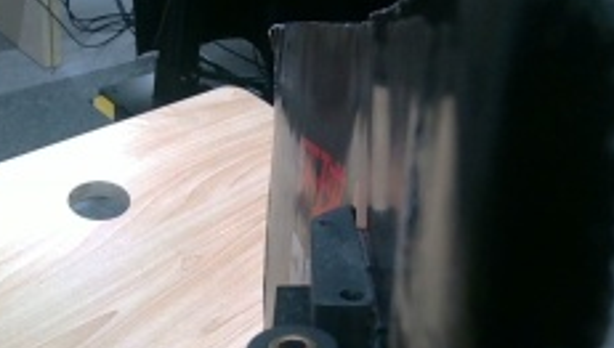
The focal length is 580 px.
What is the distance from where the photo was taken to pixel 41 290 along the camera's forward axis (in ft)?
1.32

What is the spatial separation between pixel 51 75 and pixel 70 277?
142.8 cm

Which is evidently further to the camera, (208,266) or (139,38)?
(139,38)

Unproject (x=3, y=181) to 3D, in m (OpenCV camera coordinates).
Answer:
(-0.250, 0.007, 0.478)

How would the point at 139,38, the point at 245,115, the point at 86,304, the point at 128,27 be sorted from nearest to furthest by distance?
the point at 86,304
the point at 245,115
the point at 139,38
the point at 128,27

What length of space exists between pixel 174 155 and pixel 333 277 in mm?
489

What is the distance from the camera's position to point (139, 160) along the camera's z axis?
541 mm

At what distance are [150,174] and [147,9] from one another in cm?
113.3

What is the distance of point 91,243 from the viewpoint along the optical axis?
449mm

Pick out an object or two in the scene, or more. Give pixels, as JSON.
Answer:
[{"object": "glossy magazine", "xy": [325, 144]}]

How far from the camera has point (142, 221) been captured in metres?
0.48

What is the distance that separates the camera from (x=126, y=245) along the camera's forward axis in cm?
45.4

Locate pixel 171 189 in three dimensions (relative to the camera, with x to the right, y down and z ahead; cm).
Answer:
(-12.2, 1.5, 52.1)

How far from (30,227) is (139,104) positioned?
1.25m

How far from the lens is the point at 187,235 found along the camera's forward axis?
0.48 m

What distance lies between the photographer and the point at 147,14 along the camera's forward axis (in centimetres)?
155.5

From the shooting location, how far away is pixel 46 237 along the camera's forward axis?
44.2 centimetres

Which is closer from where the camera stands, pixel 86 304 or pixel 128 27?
pixel 86 304
